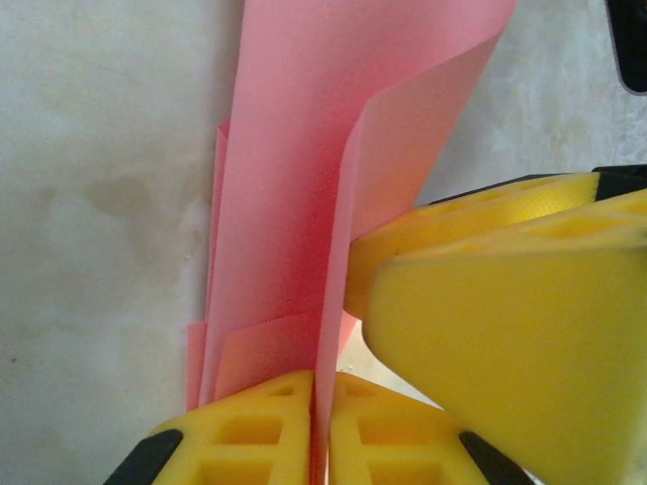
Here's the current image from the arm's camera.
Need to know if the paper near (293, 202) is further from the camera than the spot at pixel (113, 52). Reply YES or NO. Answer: YES
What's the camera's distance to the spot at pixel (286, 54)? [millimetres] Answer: 86 mm
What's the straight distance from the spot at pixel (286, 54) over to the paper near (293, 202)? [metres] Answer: 0.032 m
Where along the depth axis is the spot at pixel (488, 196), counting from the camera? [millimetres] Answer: 97 mm
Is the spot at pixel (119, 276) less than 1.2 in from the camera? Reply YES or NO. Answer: NO
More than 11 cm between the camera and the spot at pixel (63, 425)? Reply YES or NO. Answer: NO
